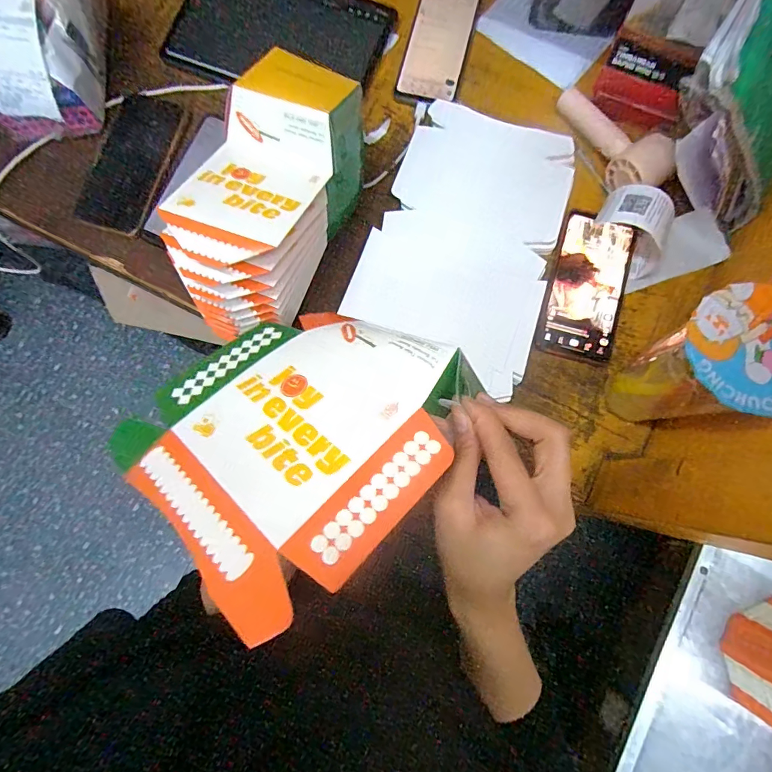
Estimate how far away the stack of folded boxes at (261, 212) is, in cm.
43.0
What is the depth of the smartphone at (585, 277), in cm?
47.4
